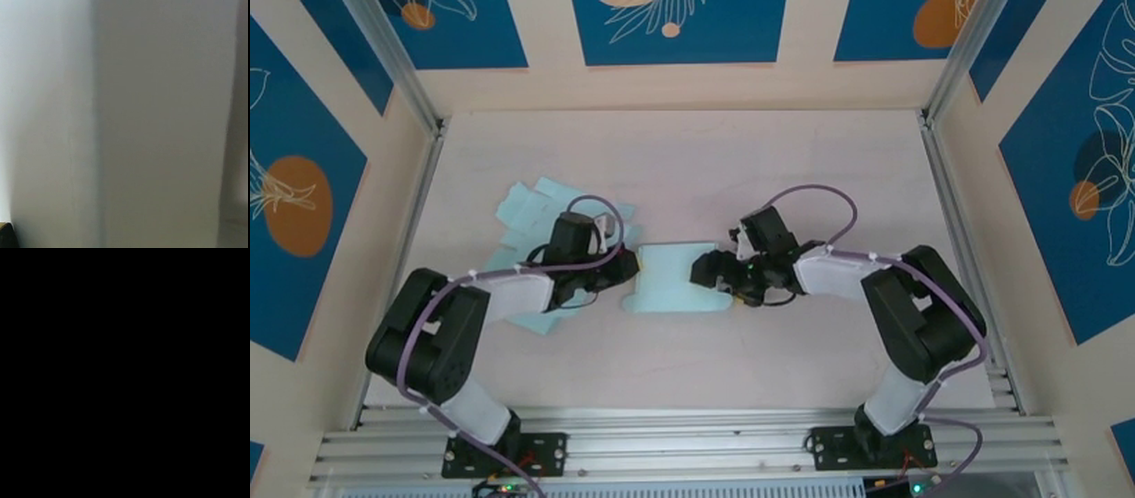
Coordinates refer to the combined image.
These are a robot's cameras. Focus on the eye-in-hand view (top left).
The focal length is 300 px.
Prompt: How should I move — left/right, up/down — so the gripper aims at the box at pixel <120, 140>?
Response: Left 4 mm, up 45 mm.

